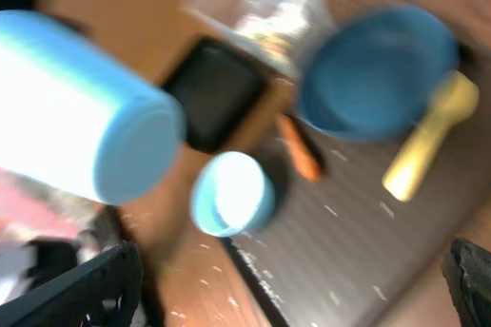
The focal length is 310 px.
Bucketing x into two bins where bin 0 is the right half, which does the part of the large dark blue bowl at <378, 68> fall in, column 0 or column 1?
Answer: column 0
If a hook dragged the brown tray at <348, 241> horizontally until it reached the nearer side edge of the picture, would it move left or right?
Answer: right
